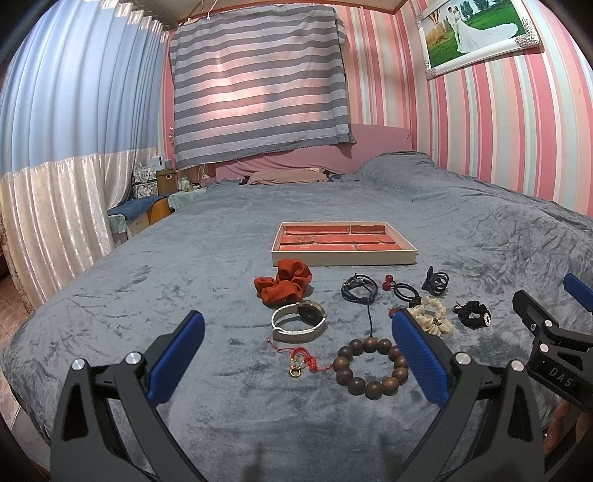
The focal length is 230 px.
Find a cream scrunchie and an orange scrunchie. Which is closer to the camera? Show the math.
Cream scrunchie: pixel (435, 323), depth ≈ 27.4 cm
Orange scrunchie: pixel (293, 278), depth ≈ 38.2 cm
Comparison: 27.4 < 38.2
Closer: cream scrunchie
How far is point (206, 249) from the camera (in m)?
0.596
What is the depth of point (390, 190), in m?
1.290
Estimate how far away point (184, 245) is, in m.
0.630
